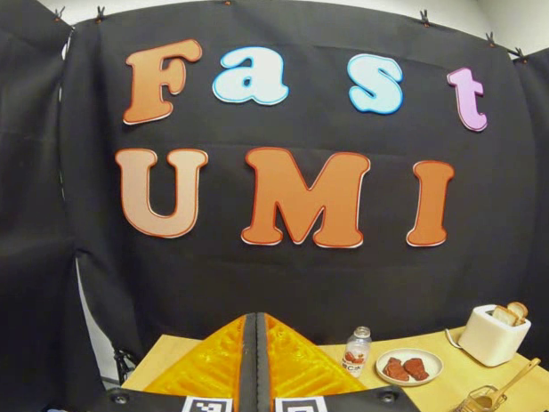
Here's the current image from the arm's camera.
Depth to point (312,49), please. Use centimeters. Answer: About 78.3 centimeters.
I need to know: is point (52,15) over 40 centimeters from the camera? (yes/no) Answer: Yes.
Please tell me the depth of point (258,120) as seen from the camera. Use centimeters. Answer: About 79.6 centimeters.
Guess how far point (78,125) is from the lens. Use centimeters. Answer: About 78.8 centimeters.
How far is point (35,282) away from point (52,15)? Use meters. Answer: About 1.092 meters.
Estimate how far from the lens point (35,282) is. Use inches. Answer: About 24.0 inches.
